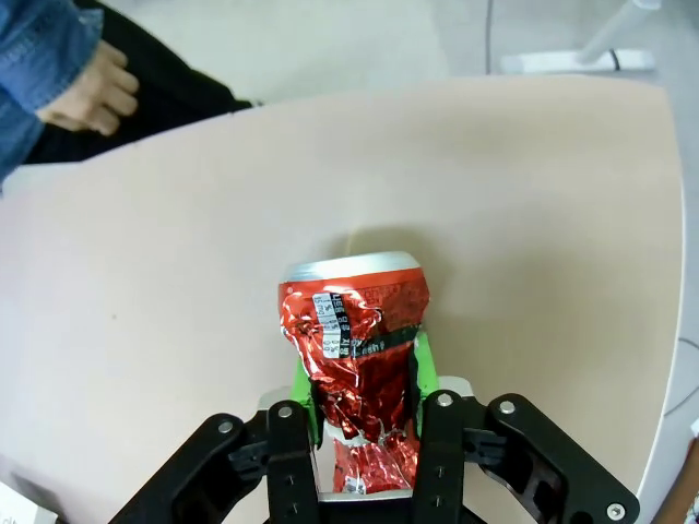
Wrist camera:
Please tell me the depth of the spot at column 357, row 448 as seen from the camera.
4.8 inches
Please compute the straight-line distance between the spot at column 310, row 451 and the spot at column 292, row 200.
4.2 inches
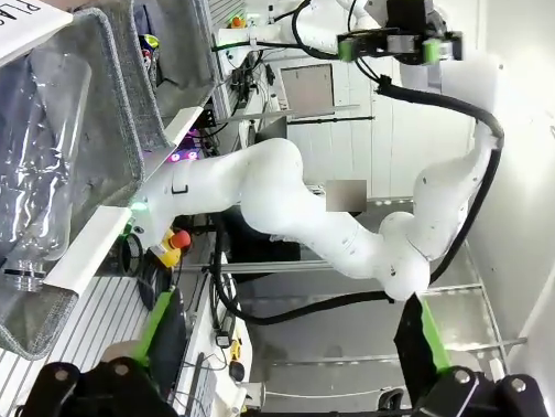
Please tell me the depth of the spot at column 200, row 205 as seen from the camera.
28.7 inches
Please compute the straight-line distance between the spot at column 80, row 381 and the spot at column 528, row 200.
103.1 inches
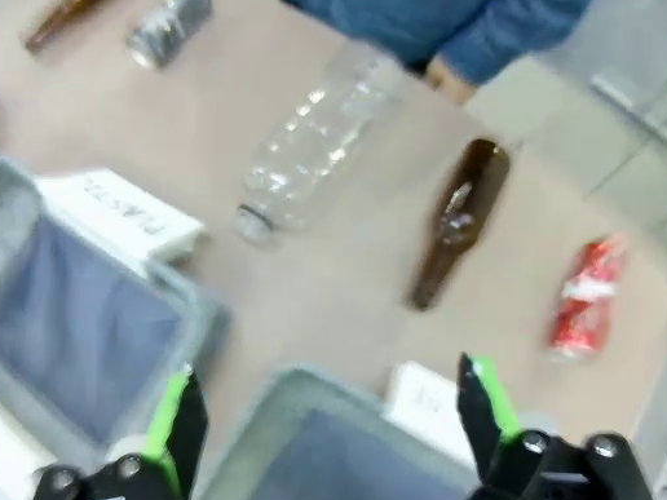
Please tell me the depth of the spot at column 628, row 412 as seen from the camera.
16.8 inches
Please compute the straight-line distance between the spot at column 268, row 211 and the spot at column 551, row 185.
13.0 inches
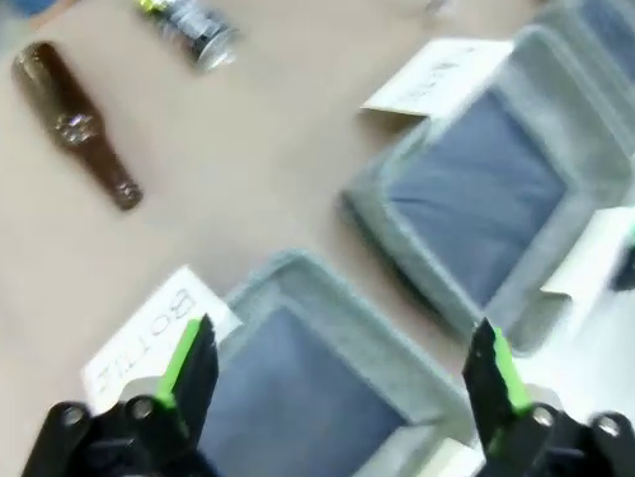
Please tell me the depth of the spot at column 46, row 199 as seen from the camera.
14.6 inches
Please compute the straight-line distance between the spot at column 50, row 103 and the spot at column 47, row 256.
5.3 inches
